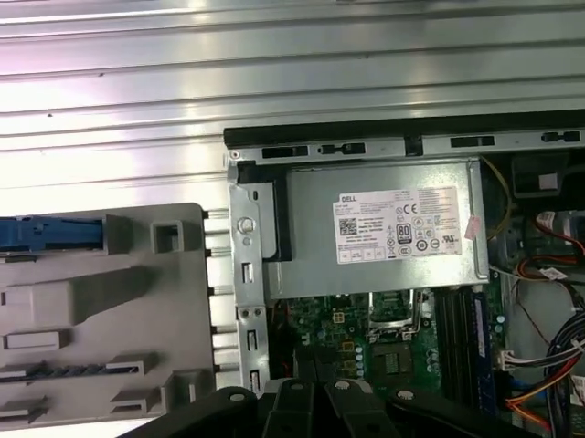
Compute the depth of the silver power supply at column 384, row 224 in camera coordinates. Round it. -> ~22 centimetres.
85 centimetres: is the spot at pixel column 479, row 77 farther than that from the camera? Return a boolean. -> False
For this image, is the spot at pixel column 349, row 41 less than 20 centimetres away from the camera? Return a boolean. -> False
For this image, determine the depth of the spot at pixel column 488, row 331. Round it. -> ~34 centimetres.
